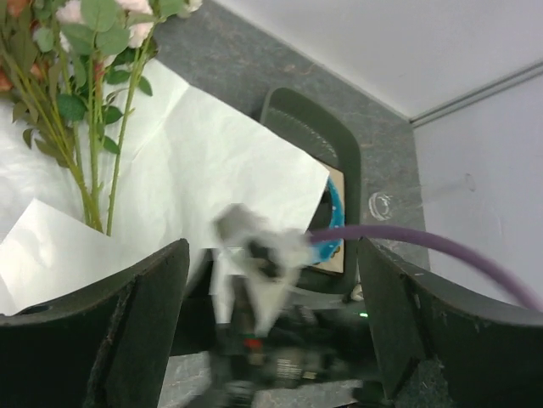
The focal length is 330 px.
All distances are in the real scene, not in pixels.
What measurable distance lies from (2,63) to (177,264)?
371 mm

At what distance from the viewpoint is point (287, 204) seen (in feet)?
1.60

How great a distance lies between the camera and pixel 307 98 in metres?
0.61

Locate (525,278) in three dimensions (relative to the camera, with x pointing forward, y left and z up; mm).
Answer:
(752, -572, -167)

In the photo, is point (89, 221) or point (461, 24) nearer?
point (89, 221)

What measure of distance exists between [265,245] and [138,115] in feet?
1.18

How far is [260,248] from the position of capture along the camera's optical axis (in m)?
0.20

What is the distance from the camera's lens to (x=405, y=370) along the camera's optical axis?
96 millimetres

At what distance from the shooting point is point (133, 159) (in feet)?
1.45

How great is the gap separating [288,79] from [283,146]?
24.5cm

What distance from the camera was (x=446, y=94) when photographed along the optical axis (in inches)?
36.26

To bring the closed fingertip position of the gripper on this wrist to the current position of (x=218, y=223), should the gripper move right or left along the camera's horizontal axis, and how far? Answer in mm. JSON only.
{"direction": "left", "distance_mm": 36}

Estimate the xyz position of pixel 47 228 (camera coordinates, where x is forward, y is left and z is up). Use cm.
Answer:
(35.3, 24.6, -2.4)

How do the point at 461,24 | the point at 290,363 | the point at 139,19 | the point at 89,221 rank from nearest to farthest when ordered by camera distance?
the point at 290,363
the point at 89,221
the point at 139,19
the point at 461,24

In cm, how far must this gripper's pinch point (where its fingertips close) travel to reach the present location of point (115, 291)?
7.5

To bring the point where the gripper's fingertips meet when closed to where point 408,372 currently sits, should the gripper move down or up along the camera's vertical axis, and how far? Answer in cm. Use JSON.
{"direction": "down", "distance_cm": 2.9}

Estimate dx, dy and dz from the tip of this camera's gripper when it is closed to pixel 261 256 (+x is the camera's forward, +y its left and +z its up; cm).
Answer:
(4.7, 0.7, -1.1)

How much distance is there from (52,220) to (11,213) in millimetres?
42

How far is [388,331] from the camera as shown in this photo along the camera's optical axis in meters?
0.11

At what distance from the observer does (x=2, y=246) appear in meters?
0.34

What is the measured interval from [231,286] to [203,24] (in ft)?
1.67

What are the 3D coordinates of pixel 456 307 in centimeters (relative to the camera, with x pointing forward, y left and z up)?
(7.5, -4.1, -2.3)

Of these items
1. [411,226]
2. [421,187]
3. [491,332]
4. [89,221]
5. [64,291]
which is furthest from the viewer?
[421,187]

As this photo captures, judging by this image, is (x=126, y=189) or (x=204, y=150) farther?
(x=204, y=150)

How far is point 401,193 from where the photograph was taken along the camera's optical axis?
34.39 inches

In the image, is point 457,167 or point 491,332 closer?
point 491,332

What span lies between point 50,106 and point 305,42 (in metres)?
0.55
